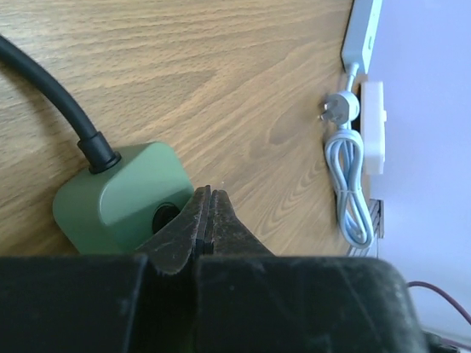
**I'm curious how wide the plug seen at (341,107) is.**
About 3.9 cm across.

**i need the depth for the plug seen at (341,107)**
36.7 cm from the camera.

